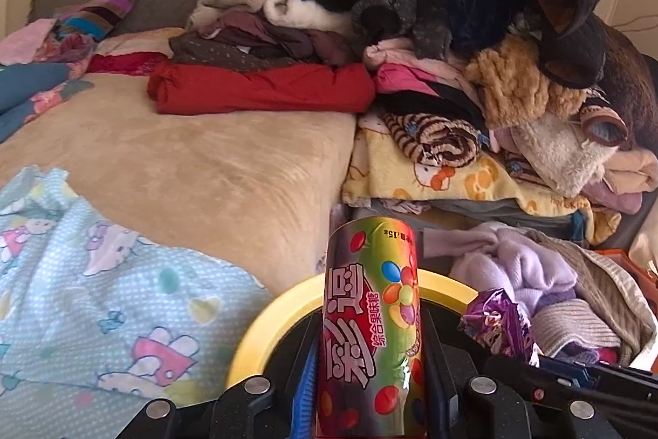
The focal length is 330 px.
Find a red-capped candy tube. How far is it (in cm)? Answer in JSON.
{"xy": [370, 327], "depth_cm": 9.5}
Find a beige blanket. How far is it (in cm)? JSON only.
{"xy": [178, 170], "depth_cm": 42.3}
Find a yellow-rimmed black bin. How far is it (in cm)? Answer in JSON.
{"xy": [252, 333], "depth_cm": 22.4}
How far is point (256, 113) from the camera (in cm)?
62.8
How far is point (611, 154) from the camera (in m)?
0.609
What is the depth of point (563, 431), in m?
0.062
